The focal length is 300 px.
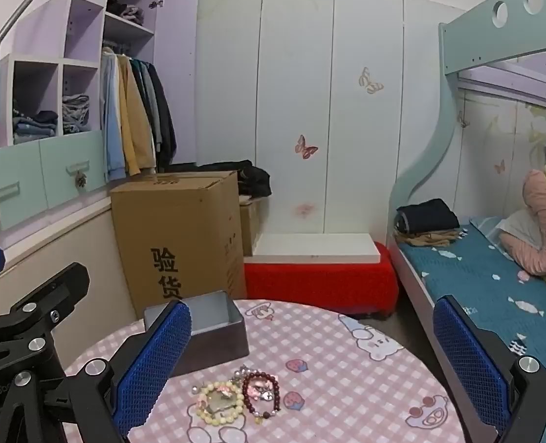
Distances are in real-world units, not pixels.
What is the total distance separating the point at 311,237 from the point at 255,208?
0.37 m

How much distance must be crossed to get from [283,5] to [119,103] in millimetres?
1026

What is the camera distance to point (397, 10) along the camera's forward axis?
1.30m

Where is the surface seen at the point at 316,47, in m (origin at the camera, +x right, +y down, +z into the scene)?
(0.216, -0.948, 1.439)

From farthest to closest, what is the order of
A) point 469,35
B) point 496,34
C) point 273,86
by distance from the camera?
point 273,86, point 469,35, point 496,34

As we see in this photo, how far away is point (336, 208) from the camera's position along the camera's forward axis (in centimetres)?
171.7

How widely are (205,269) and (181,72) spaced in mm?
1113

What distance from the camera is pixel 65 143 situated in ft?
2.94

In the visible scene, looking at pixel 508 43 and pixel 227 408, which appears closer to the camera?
pixel 227 408

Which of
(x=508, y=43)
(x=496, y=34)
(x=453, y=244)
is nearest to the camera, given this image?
(x=508, y=43)

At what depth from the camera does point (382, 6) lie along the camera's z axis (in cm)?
130.4

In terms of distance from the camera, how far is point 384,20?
4.370ft

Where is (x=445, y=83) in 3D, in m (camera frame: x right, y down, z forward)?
(0.942, -0.784, 1.368)

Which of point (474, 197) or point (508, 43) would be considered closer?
point (508, 43)

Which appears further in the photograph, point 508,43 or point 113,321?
point 113,321

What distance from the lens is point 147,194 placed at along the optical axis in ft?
3.33

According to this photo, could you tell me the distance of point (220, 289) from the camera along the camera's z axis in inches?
44.13

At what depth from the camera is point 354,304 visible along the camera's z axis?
1488 millimetres

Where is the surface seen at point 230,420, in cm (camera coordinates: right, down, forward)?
(-5.8, 23.9, 30.7)

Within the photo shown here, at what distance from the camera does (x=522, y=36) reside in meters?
0.61

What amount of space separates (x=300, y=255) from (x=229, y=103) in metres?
0.92

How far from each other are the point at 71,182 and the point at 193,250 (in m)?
0.55

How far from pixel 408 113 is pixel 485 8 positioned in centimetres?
76.9
